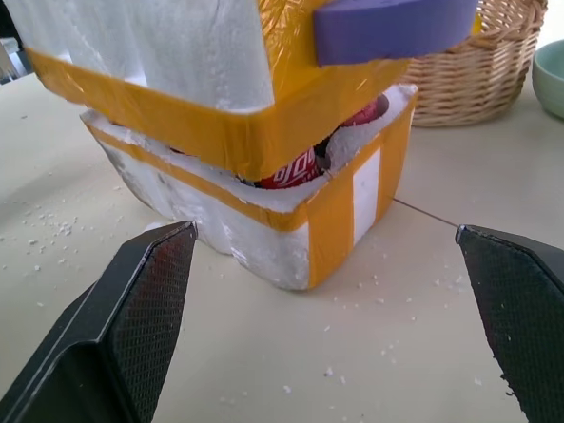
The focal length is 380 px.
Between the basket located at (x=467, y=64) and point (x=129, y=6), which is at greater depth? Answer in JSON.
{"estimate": "basket located at (x=467, y=64)"}
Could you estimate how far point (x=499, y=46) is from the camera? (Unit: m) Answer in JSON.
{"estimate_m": 0.352}
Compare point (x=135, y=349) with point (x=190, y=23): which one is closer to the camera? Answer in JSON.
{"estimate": "point (x=135, y=349)"}
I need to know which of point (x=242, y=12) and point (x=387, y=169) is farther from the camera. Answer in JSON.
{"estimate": "point (x=387, y=169)"}
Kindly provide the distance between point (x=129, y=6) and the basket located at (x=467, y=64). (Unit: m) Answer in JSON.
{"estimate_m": 0.321}
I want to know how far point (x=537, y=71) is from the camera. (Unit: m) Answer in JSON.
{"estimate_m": 0.389}
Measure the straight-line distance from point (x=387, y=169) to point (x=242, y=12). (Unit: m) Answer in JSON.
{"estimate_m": 0.189}
